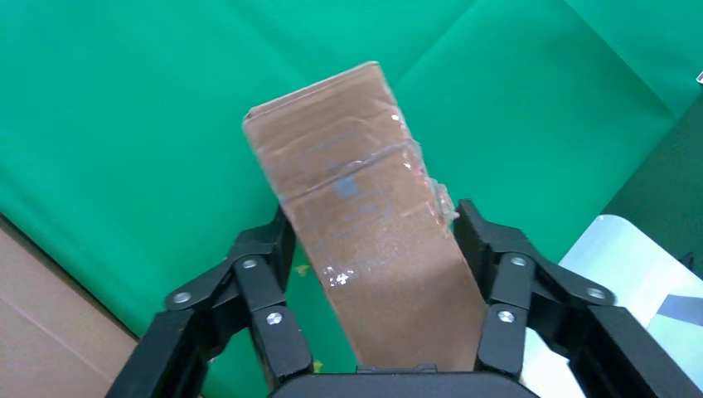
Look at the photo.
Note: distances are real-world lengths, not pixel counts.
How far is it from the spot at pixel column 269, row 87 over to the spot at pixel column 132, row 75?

7.3 cm

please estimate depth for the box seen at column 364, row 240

13.3 cm

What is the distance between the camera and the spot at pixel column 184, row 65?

20.0 cm

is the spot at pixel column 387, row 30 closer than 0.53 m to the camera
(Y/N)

Y

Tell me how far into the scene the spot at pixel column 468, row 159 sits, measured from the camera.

23.3 cm

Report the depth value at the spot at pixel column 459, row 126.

23.1 cm

